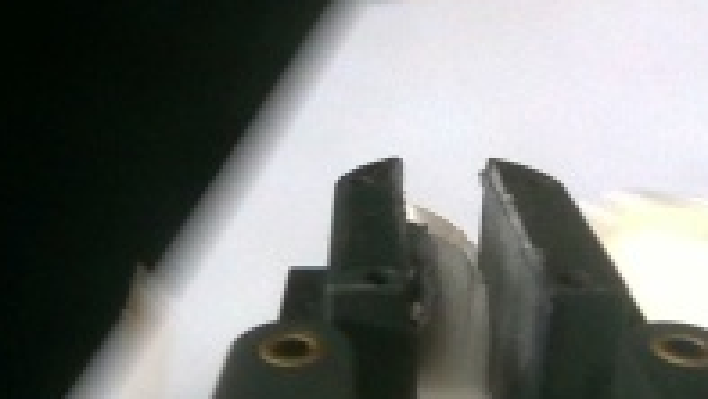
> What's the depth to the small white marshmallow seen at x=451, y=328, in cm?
About 9.4 centimetres
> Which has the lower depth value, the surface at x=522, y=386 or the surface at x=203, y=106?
The surface at x=522, y=386
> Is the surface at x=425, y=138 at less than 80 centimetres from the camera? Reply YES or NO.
YES
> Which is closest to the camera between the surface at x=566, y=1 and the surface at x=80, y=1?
The surface at x=566, y=1
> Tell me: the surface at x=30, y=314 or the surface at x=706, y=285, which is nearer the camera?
The surface at x=706, y=285
